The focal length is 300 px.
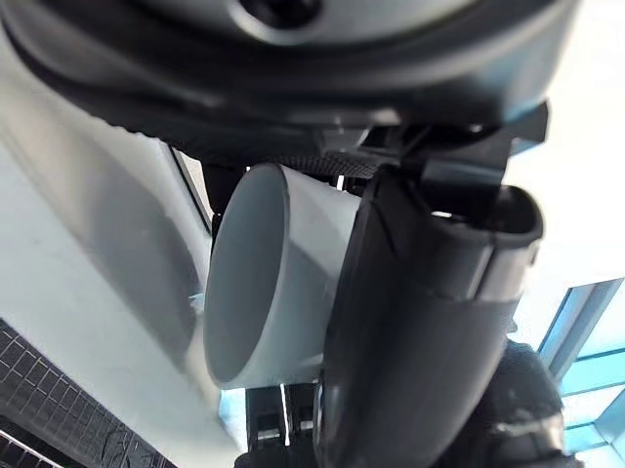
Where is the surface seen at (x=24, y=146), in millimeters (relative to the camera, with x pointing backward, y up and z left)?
(-66, 22, 68)

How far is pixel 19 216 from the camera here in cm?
7.0

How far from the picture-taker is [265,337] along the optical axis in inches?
3.09

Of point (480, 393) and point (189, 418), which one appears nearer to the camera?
point (480, 393)

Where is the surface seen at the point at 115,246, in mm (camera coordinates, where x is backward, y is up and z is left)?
(-95, -1, 67)

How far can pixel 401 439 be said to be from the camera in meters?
0.063

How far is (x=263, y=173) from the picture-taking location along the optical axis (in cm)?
9.8

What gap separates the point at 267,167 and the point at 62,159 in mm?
53

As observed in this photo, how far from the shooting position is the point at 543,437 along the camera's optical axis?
0.212ft

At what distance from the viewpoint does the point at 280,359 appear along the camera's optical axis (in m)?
0.083

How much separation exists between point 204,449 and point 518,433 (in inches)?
5.96

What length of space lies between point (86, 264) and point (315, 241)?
0.212ft

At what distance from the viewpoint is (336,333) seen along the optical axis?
0.069 m

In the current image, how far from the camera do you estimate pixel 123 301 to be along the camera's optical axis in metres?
0.095

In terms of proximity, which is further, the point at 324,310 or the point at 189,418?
the point at 189,418

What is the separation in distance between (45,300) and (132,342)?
1.15 inches

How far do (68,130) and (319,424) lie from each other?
10.6 centimetres

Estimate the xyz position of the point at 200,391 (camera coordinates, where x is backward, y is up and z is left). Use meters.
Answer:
(-0.131, -0.065, 0.056)

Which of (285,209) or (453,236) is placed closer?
(453,236)

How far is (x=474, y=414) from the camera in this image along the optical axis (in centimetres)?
6.6

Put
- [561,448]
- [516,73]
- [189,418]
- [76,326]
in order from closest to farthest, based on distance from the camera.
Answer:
[516,73], [561,448], [76,326], [189,418]

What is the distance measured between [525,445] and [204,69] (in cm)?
9.7

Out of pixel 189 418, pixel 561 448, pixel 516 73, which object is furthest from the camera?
pixel 189 418
